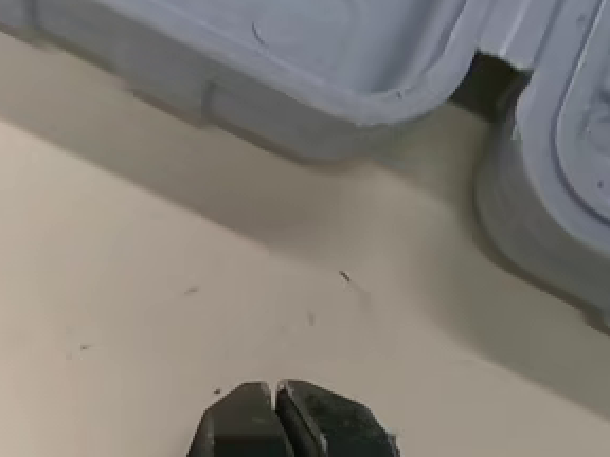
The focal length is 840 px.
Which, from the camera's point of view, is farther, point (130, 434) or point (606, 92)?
point (606, 92)

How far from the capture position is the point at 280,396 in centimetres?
9.2

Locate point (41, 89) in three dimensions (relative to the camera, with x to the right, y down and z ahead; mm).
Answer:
(-36, -19, 112)

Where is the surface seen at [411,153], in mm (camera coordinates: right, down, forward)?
(15, -10, 123)

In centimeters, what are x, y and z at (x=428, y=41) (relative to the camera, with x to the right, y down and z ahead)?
(1.6, -2.4, 11.6)

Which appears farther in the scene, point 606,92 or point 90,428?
point 606,92

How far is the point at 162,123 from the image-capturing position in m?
0.115

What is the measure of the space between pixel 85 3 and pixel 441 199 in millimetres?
55

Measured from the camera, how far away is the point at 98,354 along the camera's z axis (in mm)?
105

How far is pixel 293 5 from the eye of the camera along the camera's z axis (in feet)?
0.404

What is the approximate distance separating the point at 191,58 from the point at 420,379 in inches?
2.04

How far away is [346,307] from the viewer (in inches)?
4.50

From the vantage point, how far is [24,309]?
0.104 m

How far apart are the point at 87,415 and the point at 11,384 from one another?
0.011 meters

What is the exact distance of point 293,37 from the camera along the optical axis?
121 millimetres

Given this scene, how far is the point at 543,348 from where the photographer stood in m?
0.119

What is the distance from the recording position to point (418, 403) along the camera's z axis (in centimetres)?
11.3

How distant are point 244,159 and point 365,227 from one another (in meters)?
0.019

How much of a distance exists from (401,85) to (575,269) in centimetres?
3.2

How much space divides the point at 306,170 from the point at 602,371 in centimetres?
5.0
